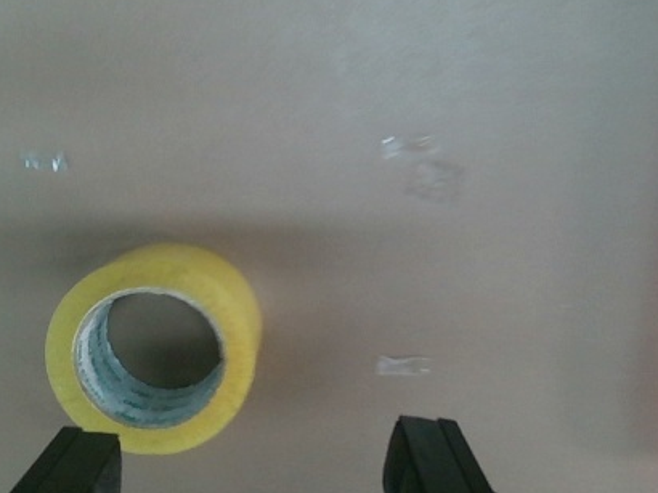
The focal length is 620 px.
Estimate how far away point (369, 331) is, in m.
0.370
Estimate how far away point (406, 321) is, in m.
0.368
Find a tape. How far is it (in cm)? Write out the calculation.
Pixel: (156, 419)
Edges: (133, 452), (169, 245)
Span in pixels = sqrt((169 - 133)**2 + (452 - 245)**2) = 210 px
Real span ~ 11.3 cm
Distance from the camera = focal length * real span / span in pixels = 620 * 11.3 / 210 = 33.4 cm
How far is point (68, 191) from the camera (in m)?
0.360
